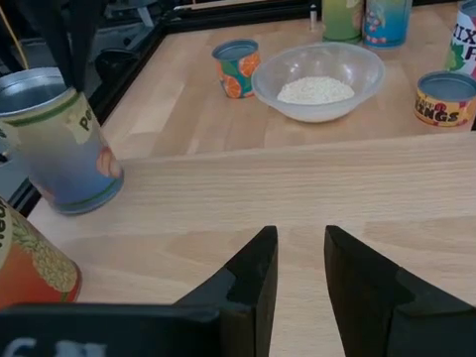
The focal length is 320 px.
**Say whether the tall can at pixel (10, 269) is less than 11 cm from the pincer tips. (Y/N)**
N.

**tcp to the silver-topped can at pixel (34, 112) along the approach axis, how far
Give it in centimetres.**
I'd say 10.6 cm.

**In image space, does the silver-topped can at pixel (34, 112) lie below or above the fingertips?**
In the 2D image, the silver-topped can at pixel (34, 112) is above the fingertips.

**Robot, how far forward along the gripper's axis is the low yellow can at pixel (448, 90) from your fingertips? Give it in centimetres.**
Approx. 26.9 cm.

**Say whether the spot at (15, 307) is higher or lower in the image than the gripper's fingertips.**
In the image, the spot at (15, 307) appears lower than the gripper's fingertips.

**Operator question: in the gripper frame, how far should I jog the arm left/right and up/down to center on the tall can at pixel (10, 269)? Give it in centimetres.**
To line the gripper up with the tall can at pixel (10, 269) in its own frame, it should move 15.2 cm left and 4.9 cm down.

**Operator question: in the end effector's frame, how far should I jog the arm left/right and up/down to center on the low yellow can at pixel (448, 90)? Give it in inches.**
It's 7.3 in right and 1.2 in up in the gripper's frame.

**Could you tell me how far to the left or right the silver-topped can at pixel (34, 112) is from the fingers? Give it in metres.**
Roughly 0.159 m left.

